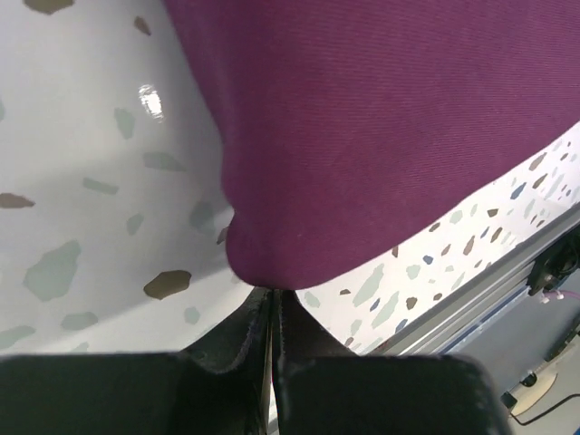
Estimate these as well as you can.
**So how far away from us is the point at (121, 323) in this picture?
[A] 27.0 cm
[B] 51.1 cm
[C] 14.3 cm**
C

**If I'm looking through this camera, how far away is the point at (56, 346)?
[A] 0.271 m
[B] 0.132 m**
B

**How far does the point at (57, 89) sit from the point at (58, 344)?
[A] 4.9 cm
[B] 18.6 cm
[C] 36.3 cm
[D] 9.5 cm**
D

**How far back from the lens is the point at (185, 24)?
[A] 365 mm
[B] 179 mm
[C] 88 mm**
C

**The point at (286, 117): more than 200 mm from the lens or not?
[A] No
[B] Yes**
A

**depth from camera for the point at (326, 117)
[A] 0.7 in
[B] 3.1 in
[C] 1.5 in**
B

